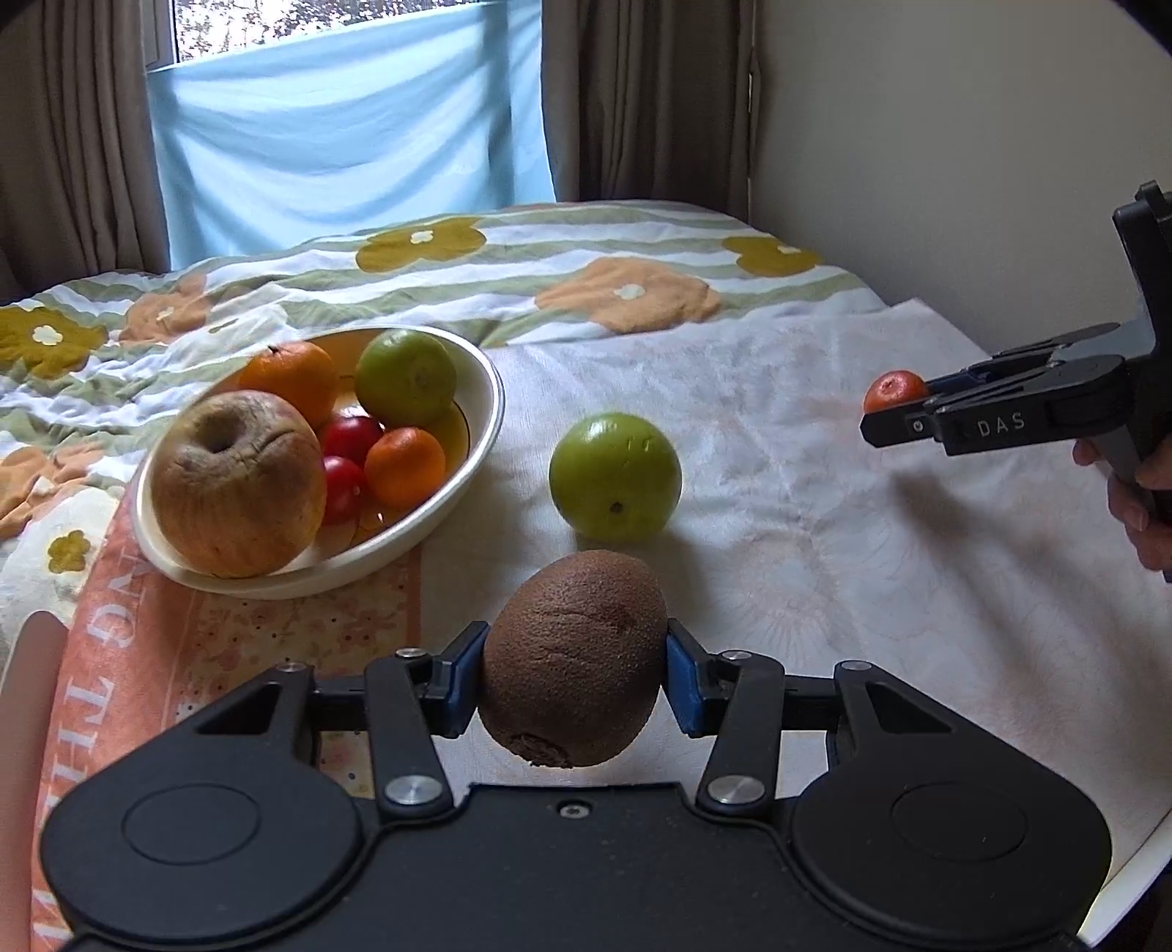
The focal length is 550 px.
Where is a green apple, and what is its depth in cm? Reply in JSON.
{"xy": [614, 474], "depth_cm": 20.6}
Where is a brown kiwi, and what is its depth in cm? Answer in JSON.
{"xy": [576, 656], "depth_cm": 11.5}
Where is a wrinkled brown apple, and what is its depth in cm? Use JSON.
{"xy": [239, 484], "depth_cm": 15.5}
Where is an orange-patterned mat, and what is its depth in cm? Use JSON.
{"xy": [242, 638], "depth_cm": 19.7}
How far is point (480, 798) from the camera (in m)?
0.062
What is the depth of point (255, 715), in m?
0.083
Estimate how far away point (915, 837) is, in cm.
4.6
